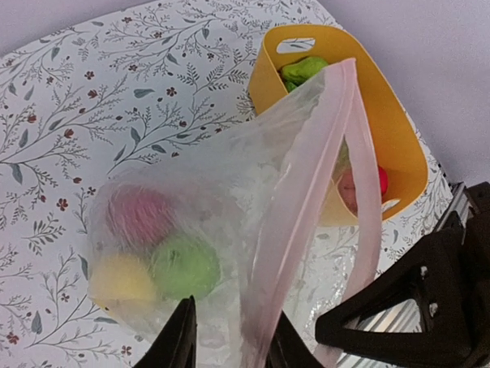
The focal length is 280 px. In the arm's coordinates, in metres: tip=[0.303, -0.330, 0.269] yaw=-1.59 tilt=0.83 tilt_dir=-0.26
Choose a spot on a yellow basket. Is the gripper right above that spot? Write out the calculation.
Yellow basket: at (398, 150)
Where the gripper would land: (179, 281)
Offset right in the picture: about 0.344 m
Offset up in the picture: about 0.188 m
Picture right, in the arm's axes = (cos(yaw), sin(yaw)) = (cos(-1.59), sin(-1.59)) = (-0.019, -1.000)
Picture up, in the arm's axes = (-sin(yaw), cos(yaw)) = (1.000, -0.019)
Move = offset right * picture right + offset up * picture up = 0.344 * (-0.019, -1.000) + 0.188 * (1.000, -0.019) = (0.181, -0.348) m
Goal = tip + move = (0.303, -0.330) + (0.181, -0.348) = (0.484, -0.678) m
Length of the move = sqrt(0.181^2 + (-0.348)^2) = 0.392 m
Lined up (within 0.02 m)? 0.392 >= 0.02, so no
